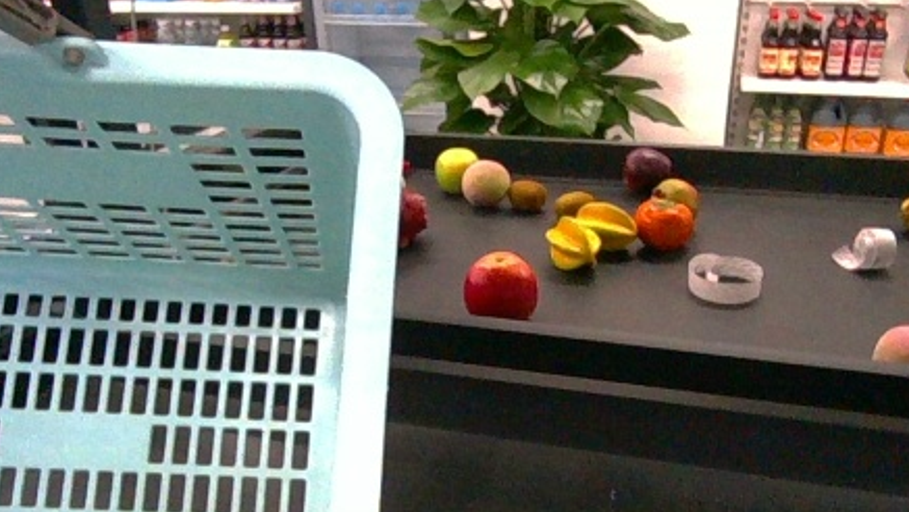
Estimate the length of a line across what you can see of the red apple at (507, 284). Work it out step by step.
Actual size ≈ 8.8 cm
Edges: (467, 280), (537, 287)
Size in the image = √((537 − 467)² + (287 − 280)²) = 70 px
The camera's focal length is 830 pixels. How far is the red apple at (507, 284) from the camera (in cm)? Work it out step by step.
Depth = focal length × actual size / size in the image = 830 × 8.8 / 70 = 104.3 cm
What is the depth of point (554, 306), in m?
1.070
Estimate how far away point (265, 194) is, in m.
0.386
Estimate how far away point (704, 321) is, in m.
1.033
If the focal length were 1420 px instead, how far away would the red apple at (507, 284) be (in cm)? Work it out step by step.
Depth = focal length × actual size / size in the image = 1420 × 8.8 / 70 = 178.5 cm
